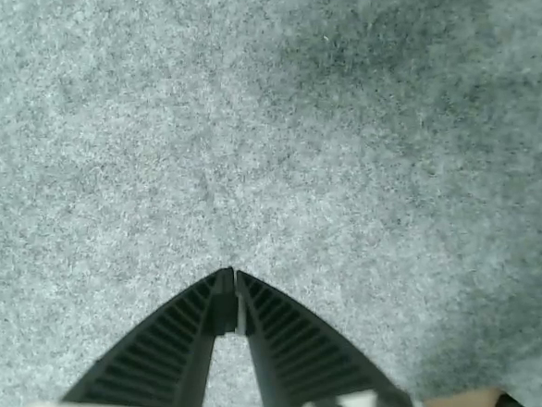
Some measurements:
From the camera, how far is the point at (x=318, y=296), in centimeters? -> 22.6
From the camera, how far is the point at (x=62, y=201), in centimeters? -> 22.7
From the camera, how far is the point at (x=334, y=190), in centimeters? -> 21.3
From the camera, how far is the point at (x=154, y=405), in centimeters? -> 7.7
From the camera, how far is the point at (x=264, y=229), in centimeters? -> 22.0
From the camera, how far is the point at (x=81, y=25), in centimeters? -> 20.5
